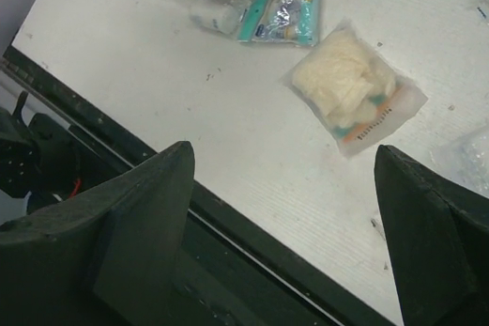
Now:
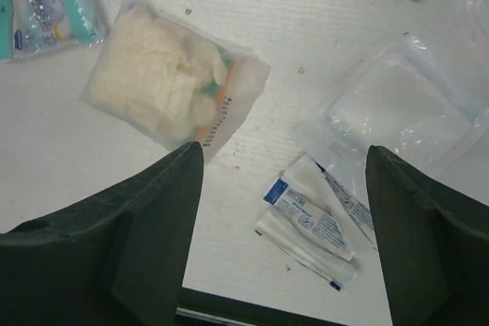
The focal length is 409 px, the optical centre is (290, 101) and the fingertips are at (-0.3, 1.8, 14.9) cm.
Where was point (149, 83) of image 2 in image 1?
[338, 78]
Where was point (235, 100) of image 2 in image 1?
[393, 112]
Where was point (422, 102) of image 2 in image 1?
out of view
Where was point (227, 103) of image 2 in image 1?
[387, 112]
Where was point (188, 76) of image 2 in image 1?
[367, 82]
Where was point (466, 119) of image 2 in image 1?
out of view
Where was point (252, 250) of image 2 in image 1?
[361, 239]
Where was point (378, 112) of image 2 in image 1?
out of view
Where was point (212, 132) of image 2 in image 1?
[367, 130]
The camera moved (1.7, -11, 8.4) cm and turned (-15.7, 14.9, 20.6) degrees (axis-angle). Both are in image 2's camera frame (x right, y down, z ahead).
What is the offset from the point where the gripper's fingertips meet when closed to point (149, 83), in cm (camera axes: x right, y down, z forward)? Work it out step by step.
In image 1: (338, 78)
Lens distortion: small
Corrected for the turn = (338, 78) rotated by (15.7, -14.9, -20.6) degrees = (199, -35)
Disparity in y = -35 - 83 = -118 px
Pixels from centre = -35 - 101 = -136 px
Depth = (focal length · move down - pixels from centre · move ahead) / disparity = (409 · (-11) - (-136) · 8.4) / (-118) = (-4499 - (-1142.4)) / (-118) = -3356.6 / (-118) = 28.4 cm
Right of the camera = (x - centre x) · depth / focal length = (149 - 290) · 28.4 / 409 = -9.8 cm
Down from the camera = (y - centre y) · depth / focal length = (83 - 101) · 28.4 / 409 = -1.2 cm
Offset = (right, down, depth) - fingertips = (-9.8, -1.2, 28.4) - (-0.3, 1.8, 14.9) = (-9.5, -3.0, 13.5) cm
Would the fingertips close on that exact spot? no
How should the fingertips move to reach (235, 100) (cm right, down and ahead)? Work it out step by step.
In image 1: (393, 112)
Lens distortion: small
Corrected for the turn = (393, 112) rotated by (15.7, -14.9, -20.6) degrees = (265, -18)
Disparity in y = -18 - 100 = -118 px
Pixels from centre = -18 - 101 = -119 px
Depth = (focal length · move down - pixels from centre · move ahead) / disparity = (409 · (-11) - (-119) · 8.4) / (-118) = (-4499 - (-999.6)) / (-118) = -3499.4 / (-118) = 29.7 cm
Right of the camera = (x - centre x) · depth / focal length = (235 - 290) · 29.7 / 409 = -4.0 cm
Down from the camera = (y - centre y) · depth / focal length = (100 - 101) · 29.7 / 409 = -0.1 cm
Offset = (right, down, depth) - fingertips = (-4.0, -0.1, 29.7) - (-0.3, 1.8, 14.9) = (-3.7, -1.9, 14.8) cm
Would the fingertips close on that exact spot? no
